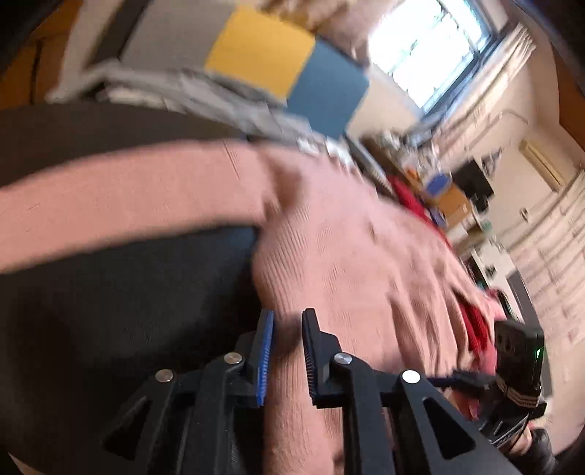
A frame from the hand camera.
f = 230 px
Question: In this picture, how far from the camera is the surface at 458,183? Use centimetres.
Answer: Roughly 192.6cm.

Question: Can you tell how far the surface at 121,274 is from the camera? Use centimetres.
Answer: Roughly 14.5cm.

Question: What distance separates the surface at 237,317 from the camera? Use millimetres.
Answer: Roughly 179mm.

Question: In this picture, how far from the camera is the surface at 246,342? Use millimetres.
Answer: Roughly 94mm.

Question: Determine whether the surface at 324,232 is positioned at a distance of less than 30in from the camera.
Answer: Yep.

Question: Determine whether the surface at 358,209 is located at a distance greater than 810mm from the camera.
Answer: Nope.

